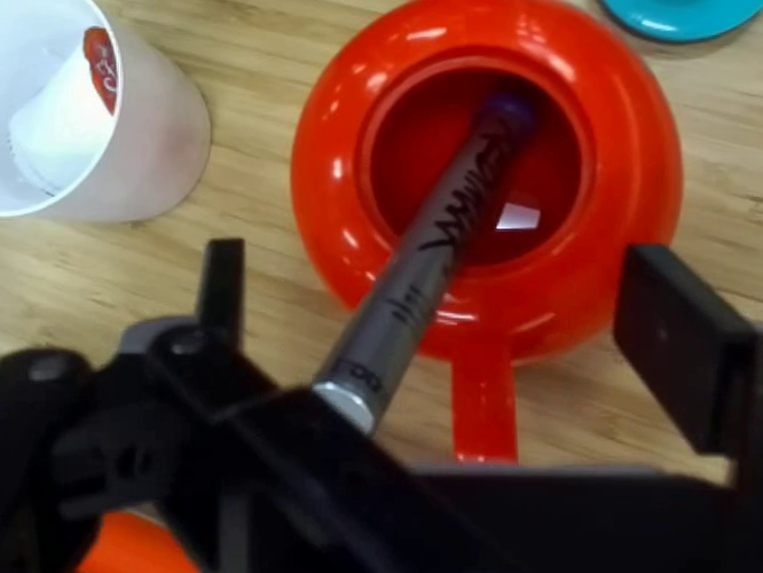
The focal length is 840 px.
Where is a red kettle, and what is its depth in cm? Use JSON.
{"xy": [634, 139], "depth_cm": 19.9}
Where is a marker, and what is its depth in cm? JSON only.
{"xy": [421, 267], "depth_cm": 18.0}
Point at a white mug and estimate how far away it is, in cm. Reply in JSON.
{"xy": [151, 147], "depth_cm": 26.1}
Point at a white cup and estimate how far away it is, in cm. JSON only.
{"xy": [60, 128], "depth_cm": 27.2}
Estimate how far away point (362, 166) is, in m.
0.215
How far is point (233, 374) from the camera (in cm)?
11.2
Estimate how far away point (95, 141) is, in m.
0.267
